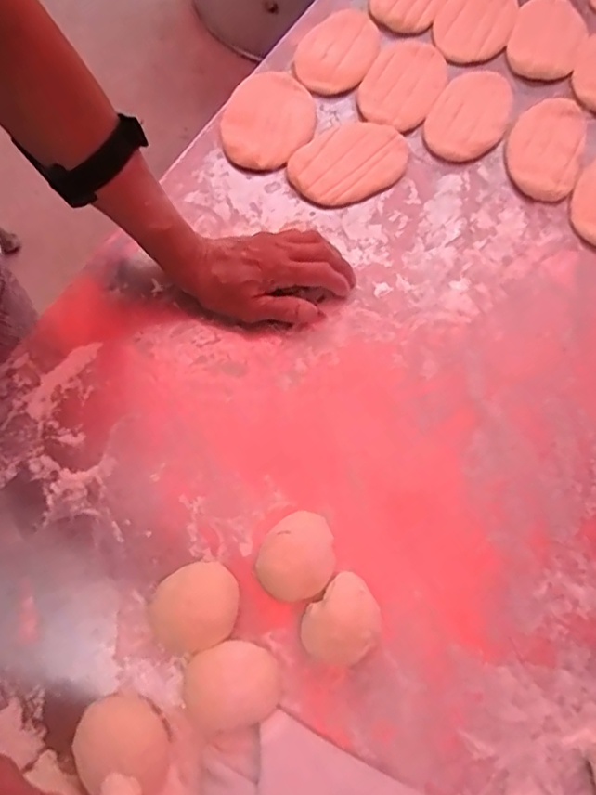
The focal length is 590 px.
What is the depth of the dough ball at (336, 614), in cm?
42.3
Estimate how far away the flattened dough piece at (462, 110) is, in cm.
62.1
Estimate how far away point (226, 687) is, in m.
0.398
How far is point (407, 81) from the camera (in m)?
0.629
